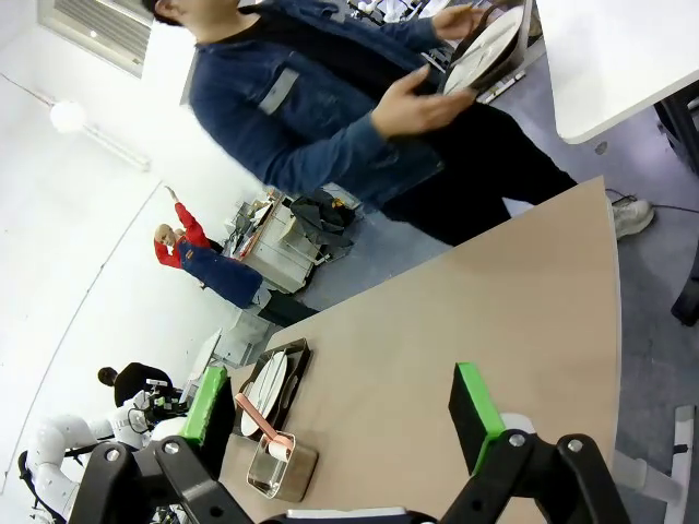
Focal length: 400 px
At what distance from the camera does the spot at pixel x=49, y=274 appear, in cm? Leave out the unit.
430.2
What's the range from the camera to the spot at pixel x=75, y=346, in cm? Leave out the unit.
418.8
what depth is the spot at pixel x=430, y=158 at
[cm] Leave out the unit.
86.4
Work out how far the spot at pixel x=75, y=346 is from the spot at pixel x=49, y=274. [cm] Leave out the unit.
108.7
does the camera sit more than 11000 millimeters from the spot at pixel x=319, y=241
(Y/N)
N.
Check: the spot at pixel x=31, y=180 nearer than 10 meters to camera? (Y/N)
Y.
